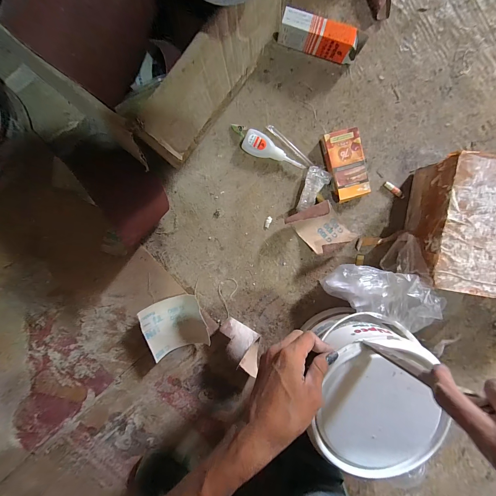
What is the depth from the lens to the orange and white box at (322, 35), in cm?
36.4
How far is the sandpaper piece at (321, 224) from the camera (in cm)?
38.8
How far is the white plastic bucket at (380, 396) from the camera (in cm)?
35.8
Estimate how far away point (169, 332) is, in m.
0.377
